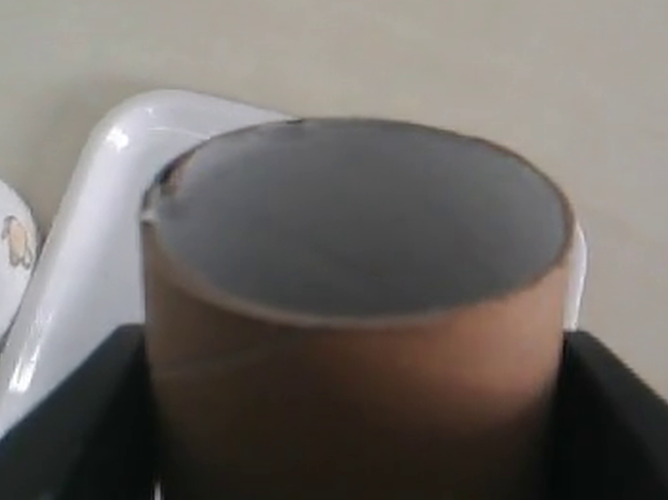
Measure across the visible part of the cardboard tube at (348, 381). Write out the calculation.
Physical size ≈ 4.3 cm
Opposite edges: (153, 381), (554, 381)
Size in pixels = 554 − 153 = 401 px
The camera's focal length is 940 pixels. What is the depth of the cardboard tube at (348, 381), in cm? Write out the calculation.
Depth = focal length × physical size ÷ size in pixels = 940 × 4.3 ÷ 401 = 10.1 cm
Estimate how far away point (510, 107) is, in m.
0.382
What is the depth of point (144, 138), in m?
0.381
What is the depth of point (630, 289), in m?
0.352
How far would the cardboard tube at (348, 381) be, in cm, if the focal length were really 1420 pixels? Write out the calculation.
Depth = focal length × physical size ÷ size in pixels = 1420 × 4.3 ÷ 401 = 15.2 cm
